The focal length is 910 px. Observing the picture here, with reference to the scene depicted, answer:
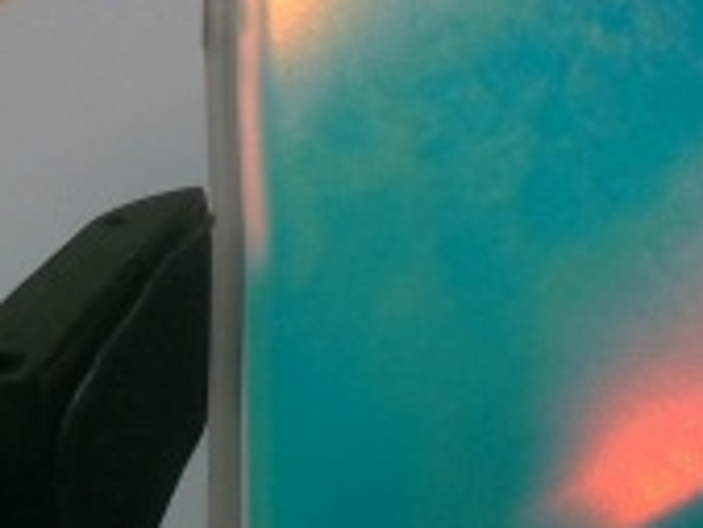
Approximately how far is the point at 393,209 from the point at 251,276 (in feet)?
0.048

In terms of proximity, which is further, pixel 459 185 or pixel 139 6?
pixel 139 6

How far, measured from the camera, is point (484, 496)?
0.084m

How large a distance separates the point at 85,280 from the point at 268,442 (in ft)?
0.071

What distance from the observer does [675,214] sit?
84mm

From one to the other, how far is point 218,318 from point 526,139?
34mm

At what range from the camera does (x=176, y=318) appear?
0.283ft

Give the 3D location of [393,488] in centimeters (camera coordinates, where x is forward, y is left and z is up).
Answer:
(8.5, -0.4, -2.0)

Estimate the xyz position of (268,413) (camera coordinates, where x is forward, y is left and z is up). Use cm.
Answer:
(8.6, 0.7, -1.4)

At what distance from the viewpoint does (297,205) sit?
8.8cm

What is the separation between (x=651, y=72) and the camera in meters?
0.086

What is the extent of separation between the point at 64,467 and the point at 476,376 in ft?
0.117

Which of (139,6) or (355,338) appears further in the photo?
(139,6)

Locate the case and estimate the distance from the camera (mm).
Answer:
(542, 234), 86 mm

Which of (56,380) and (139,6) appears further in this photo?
(139,6)

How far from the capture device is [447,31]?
89mm

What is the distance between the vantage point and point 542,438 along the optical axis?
84 mm

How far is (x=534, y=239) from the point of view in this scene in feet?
0.283
